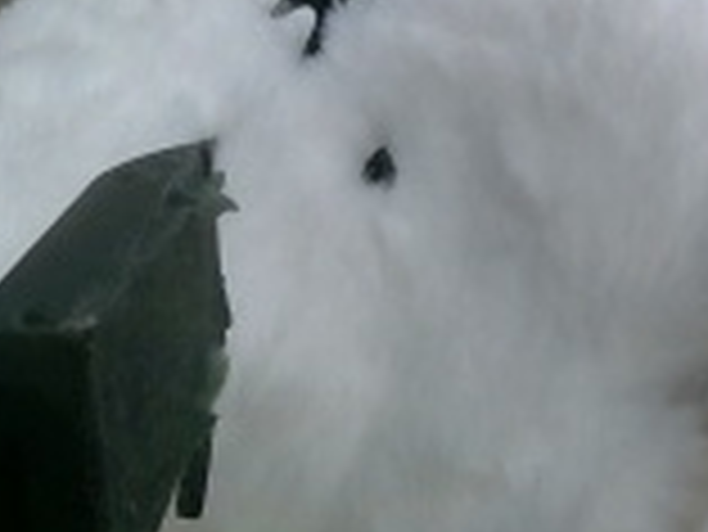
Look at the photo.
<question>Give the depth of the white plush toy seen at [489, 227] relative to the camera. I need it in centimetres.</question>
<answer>about 11.3 centimeters</answer>
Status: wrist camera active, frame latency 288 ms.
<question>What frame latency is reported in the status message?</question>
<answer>The reported frame latency is 288 ms.</answer>
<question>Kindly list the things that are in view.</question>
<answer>In view are a fluffy white surface, a dark angular object that is probably a gripper finger, a small dark spot, and a dark shape at the top edge.</answer>
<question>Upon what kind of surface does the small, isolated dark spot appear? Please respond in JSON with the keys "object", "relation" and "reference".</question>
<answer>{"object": "small dark spot", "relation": "on", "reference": "fluffy white surface"}</answer>
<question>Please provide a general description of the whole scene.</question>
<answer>The view is a blurry close-up dominated by a soft, fluffy white surface that resembles plush fur, with a small dark spot on it. A dark, angular object with a ragged edge, apparently part of the gripper, occupies the lower left. Another small dark shape is visible at the top edge.</answer>
